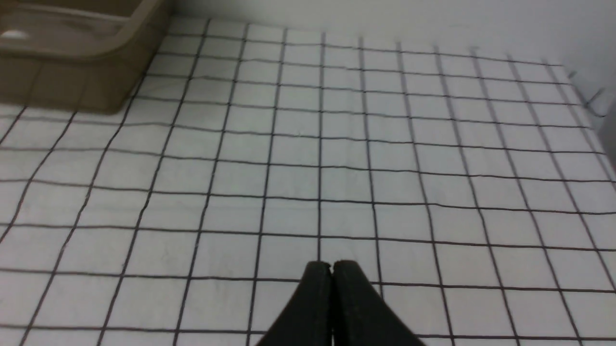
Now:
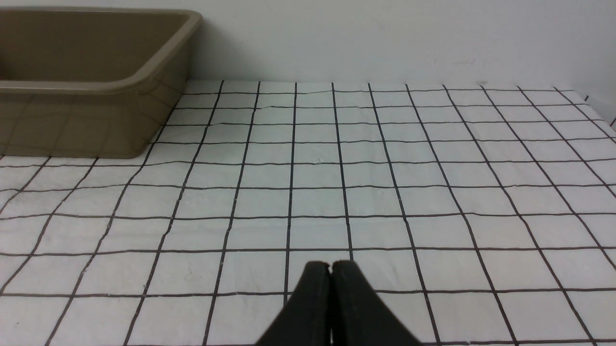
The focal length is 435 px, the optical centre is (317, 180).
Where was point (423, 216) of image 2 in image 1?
[390, 204]
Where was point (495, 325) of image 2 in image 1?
[437, 319]
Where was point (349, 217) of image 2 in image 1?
[321, 201]
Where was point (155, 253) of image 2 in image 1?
[133, 230]
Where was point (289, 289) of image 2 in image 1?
[260, 276]
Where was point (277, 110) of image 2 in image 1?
[263, 64]
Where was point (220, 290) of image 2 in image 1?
[194, 273]
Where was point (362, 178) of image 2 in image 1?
[338, 157]
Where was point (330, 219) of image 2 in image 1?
[303, 202]
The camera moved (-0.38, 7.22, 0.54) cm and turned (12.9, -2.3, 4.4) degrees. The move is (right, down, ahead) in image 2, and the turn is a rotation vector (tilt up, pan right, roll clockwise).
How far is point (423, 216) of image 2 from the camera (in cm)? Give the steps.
Same point in image 1: (390, 204)
Lens distortion: small
Corrected for the turn = (390, 204) rotated by (-12.9, 2.3, -4.4) degrees = (417, 299)
Shift in y = 299 - 216 = 83 px
Pixels from centre = 299 - 180 = 119 px
Depth = (focal length * move down - pixels from centre * move ahead) / shift = (435 * 7.22 - 119 * 0.54) / 83 = (3140.7 - 64.26) / 83 = 3076.44 / 83 = 37.1 cm
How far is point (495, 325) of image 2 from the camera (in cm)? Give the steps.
Same point in image 1: (437, 319)
Lens distortion: small
Corrected for the turn = (437, 319) rotated by (-12.9, 2.3, -4.4) degrees = (485, 428)
Shift in y = 428 - 325 = 103 px
Pixels from centre = 428 - 180 = 248 px
Depth = (focal length * move down - pixels from centre * move ahead) / shift = (435 * 7.22 - 248 * 0.54) / 103 = (3140.7 - 133.92) / 103 = 3006.78 / 103 = 29.2 cm
